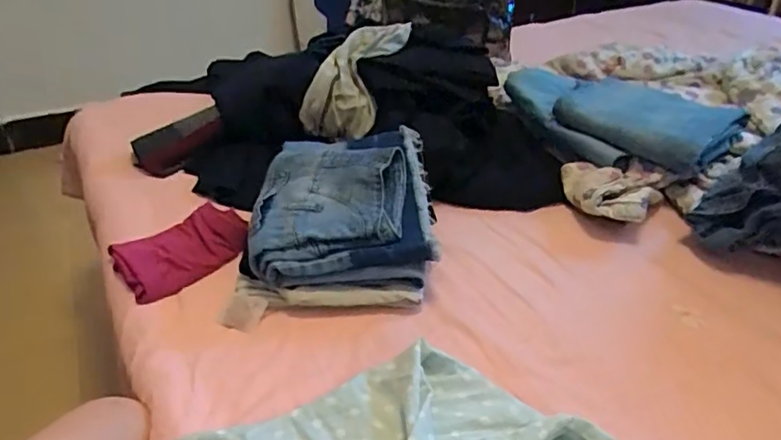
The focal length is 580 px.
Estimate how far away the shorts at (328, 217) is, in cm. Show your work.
Edges: (249, 221), (434, 220)
Physical size ~ 23.2 cm
Apparent size = sqrt((434 - 249)**2 + (221 - 220)**2) = 185 px
Distance from the camera = focal length * physical size / apparent size = 580 * 23.2 / 185 = 72.7 cm
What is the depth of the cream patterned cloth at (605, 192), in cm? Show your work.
Edges: (563, 189), (663, 195)
Physical size ~ 13.8 cm
Apparent size = sqrt((663 - 563)**2 + (195 - 189)**2) = 100 px
Distance from the camera = focal length * physical size / apparent size = 580 * 13.8 / 100 = 80.0 cm
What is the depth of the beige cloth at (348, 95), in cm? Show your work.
Edges: (378, 25), (332, 140)
Physical size ~ 20.9 cm
Apparent size = sqrt((378 - 332)**2 + (140 - 25)**2) = 124 px
Distance from the camera = focal length * physical size / apparent size = 580 * 20.9 / 124 = 97.8 cm
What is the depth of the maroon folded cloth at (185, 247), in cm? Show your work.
Edges: (121, 278), (246, 222)
Physical size ~ 17.4 cm
Apparent size = sqrt((246 - 121)**2 + (278 - 222)**2) = 137 px
Distance from the camera = focal length * physical size / apparent size = 580 * 17.4 / 137 = 73.7 cm
